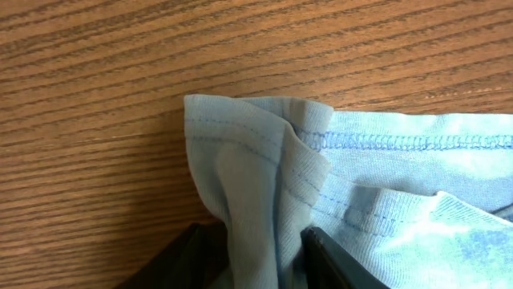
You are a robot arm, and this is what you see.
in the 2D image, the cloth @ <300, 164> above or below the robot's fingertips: Above.
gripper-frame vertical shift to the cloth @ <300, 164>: 2.5 centimetres up.
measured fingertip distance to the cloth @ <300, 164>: 3.1 centimetres.
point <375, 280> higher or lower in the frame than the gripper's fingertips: Lower.
